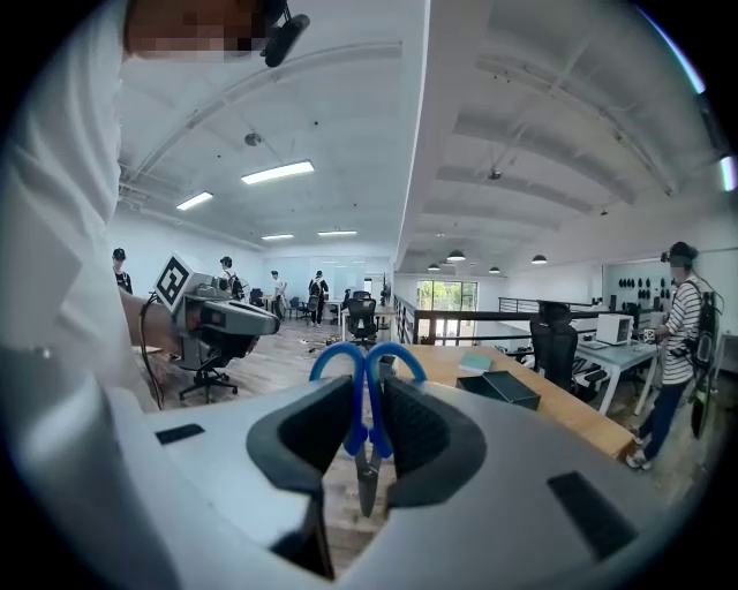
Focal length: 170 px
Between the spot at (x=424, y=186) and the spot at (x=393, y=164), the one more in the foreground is the spot at (x=424, y=186).
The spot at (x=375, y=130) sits 2.13 m from the camera.
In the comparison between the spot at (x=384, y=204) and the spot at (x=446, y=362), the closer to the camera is the spot at (x=446, y=362).
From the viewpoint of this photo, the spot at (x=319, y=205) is 4.77 m away.
